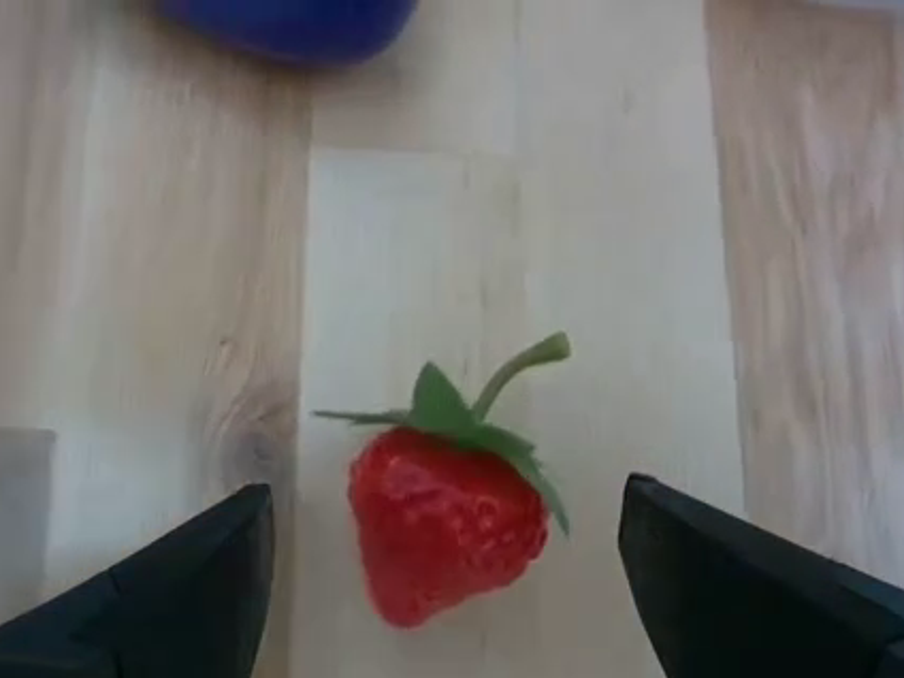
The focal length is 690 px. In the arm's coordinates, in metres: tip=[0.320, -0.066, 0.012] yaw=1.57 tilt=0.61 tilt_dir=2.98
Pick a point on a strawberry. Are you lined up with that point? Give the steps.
Strawberry: pixel (442, 508)
Going straight down, the gripper lands at: (443, 511)
Offset right in the image ≈ -0.003 m
Offset up in the image ≈ 0.000 m
Image right, in the arm's axes = (cos(yaw), sin(yaw)) = (cos(1.57), sin(1.57)) = (0.001, 1.000)
Image up, in the arm's axes = (-sin(yaw), cos(yaw)) = (-1.000, 0.001)
Move = offset right · image right + offset up · image up = -0.003 · (0.001, 1.000) + 0.000 · (-1.000, 0.001) = (0.000, -0.003) m
New position = tip + move = (0.320, -0.066) + (0.000, -0.003) = (0.320, -0.069) m
Distance to move = √(0.000² + (-0.003)²) = 0.003 m
Lined up (within 0.02 m)? 0.003 < 0.02, so yes
